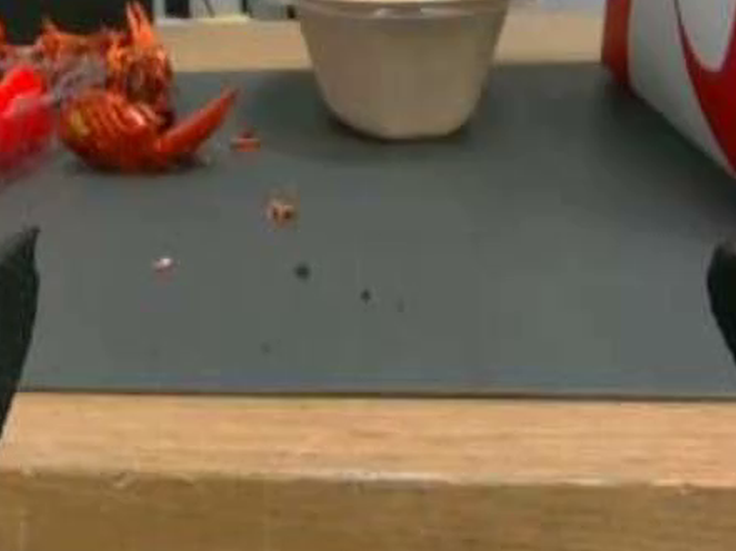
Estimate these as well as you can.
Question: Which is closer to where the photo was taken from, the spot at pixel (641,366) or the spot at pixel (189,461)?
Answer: The spot at pixel (189,461).

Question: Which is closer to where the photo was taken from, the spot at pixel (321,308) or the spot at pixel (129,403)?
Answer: The spot at pixel (129,403).

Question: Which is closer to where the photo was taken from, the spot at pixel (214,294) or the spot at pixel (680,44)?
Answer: The spot at pixel (214,294).

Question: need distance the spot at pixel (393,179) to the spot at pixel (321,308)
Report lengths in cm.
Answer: 12 cm.

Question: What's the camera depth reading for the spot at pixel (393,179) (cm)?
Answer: 37 cm.

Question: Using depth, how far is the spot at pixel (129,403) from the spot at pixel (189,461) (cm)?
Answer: 3 cm.

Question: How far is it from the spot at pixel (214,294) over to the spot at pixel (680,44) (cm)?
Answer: 25 cm.

